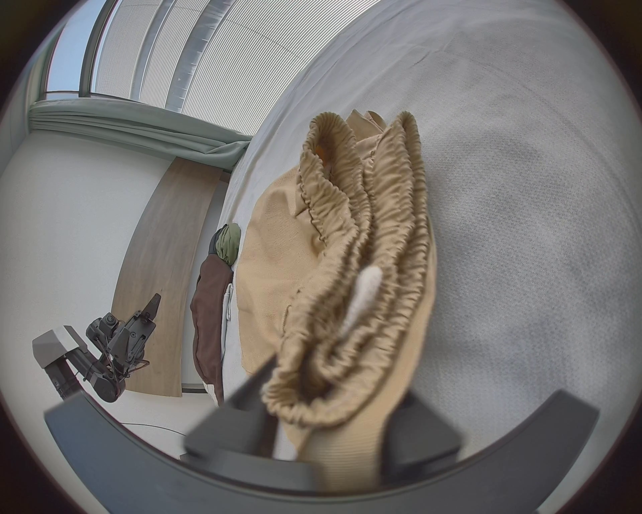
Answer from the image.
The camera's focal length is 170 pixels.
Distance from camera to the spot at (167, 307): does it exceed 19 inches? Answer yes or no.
yes
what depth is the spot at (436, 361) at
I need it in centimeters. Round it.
Its depth is about 7 centimeters.
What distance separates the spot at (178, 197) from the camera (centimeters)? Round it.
The spot at (178, 197) sits about 88 centimeters away.
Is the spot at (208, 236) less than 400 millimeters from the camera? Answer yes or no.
no
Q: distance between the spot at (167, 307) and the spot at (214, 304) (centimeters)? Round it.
57 centimeters or so.
